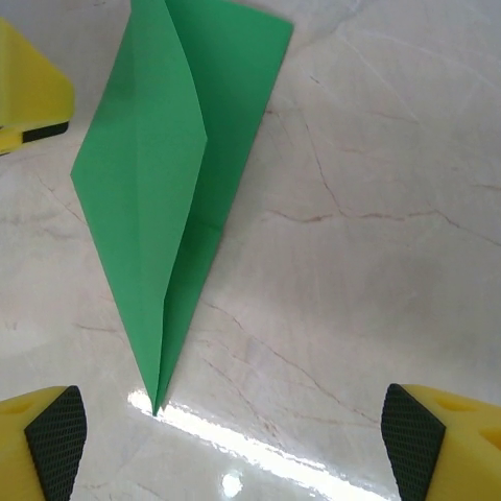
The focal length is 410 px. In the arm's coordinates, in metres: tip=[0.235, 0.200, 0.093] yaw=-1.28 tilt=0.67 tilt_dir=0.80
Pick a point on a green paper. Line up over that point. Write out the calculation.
Green paper: pixel (161, 161)
Going straight down, the gripper lands at: (306, 357)
Error right in the picture: about -0.066 m
Error up in the picture: about 0.093 m
Picture right, in the arm's axes = (cos(yaw), sin(yaw)) = (cos(-1.28), sin(-1.28)) = (0.287, -0.958)
Picture up, in the arm's axes = (-sin(yaw), cos(yaw)) = (0.958, 0.287)
Move = error right * picture right + error up * picture up = -0.066 * (0.287, -0.958) + 0.093 * (0.958, 0.287) = (0.070, 0.090) m
Target = tip + move = (0.235, 0.200) + (0.070, 0.090) = (0.305, 0.290) m
Length of the move = sqrt(0.070^2 + 0.090^2) = 0.114 m
Lined up already (within 0.02 m)? 0.114 >= 0.02, so no
